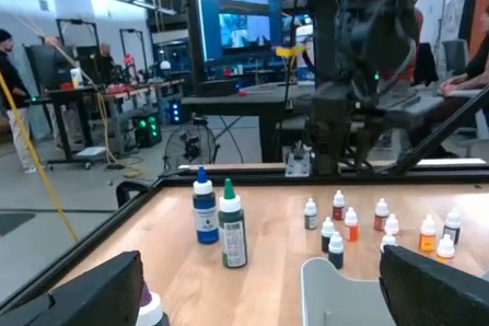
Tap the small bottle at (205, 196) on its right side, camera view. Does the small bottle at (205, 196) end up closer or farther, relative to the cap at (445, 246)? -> Farther
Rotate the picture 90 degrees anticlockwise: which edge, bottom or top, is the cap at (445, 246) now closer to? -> Top
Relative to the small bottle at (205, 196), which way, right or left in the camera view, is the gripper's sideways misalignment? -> Right
